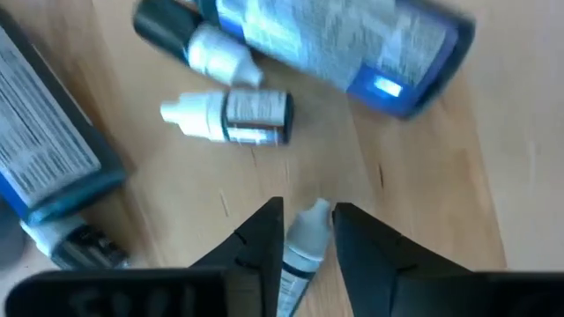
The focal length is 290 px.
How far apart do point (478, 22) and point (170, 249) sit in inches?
6.42

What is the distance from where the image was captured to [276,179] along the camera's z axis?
4.91 inches

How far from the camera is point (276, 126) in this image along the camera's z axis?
10.6 cm

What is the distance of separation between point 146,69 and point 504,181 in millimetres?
160

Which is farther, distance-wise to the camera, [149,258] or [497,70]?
[149,258]

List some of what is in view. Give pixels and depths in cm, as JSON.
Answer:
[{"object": "dark label", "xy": [231, 116], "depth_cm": 10.7}, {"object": "printed label", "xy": [48, 151], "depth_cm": 10.0}, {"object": "larger tube-shaped blue-and-white container", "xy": [343, 44], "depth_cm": 8.4}, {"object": "tiny white-capped food coloring bottle", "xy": [302, 242], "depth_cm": 11.7}]

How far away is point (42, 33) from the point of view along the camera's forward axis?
13.0cm

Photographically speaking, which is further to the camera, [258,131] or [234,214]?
[234,214]

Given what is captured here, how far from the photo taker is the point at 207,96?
0.109 metres

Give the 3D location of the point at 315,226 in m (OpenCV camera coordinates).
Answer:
(0.013, 0.027, 0.119)

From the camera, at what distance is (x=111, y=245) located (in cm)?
12.5

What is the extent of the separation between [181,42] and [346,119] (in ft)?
0.235

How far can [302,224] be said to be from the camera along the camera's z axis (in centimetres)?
11.9

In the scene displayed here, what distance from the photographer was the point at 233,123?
107 mm

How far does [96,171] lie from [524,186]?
169mm

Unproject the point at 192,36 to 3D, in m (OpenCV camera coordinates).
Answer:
(-0.034, -0.046, 0.105)

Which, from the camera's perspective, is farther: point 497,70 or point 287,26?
point 497,70

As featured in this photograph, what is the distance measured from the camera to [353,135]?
120 millimetres
